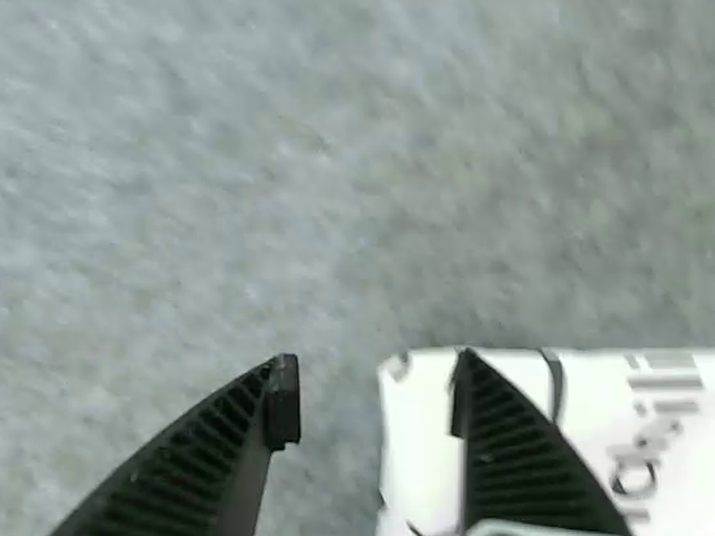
The camera sees the surface at <698, 55> at a depth of 15.3 cm.
The distance between the lens and the surface at <539, 501> is 8.5 cm.
The camera's distance to the surface at <472, 142> comes out to 15.2 cm.
The surface at <1, 42> appears at a camera distance of 13.5 cm.
